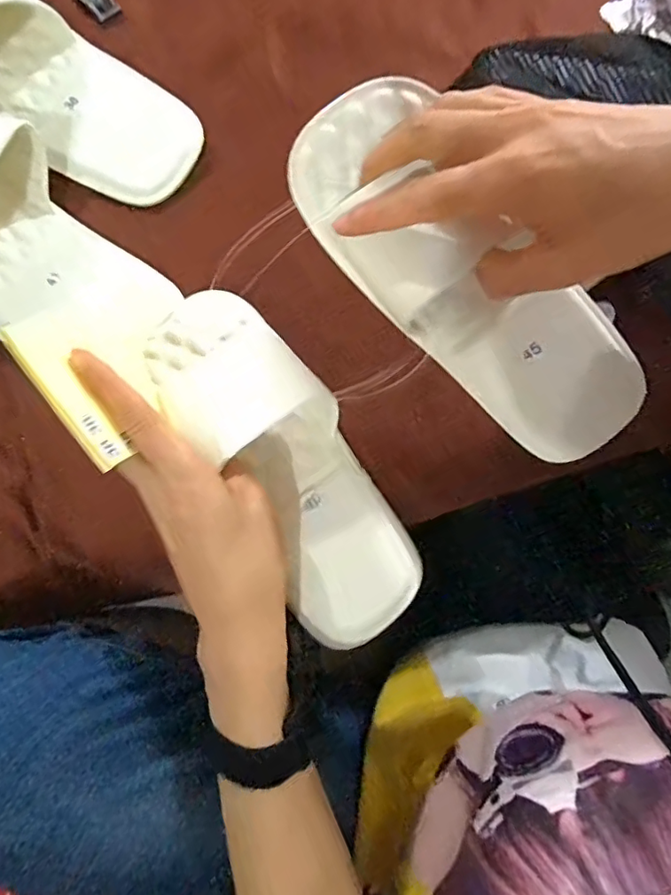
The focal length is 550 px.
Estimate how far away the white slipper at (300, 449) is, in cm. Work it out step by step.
Opposite edges: (184, 300), (389, 624)
Physical size across the line of sight: about 22.6 cm
Size in pixels = sqrt((389 - 184)^2 + (624 - 300)^2) = 383 px
Distance from the camera = focal length * physical size / size in pixels = 550 * 22.6 / 383 = 32.5 cm
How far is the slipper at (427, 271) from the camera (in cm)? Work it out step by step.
Opposite edges: (330, 102), (598, 450)
Physical size across the line of sight: about 23.4 cm
Size in pixels = sqrt((598 - 330)^2 + (450 - 102)^2) = 439 px
Distance from the camera = focal length * physical size / size in pixels = 550 * 23.4 / 439 = 29.3 cm
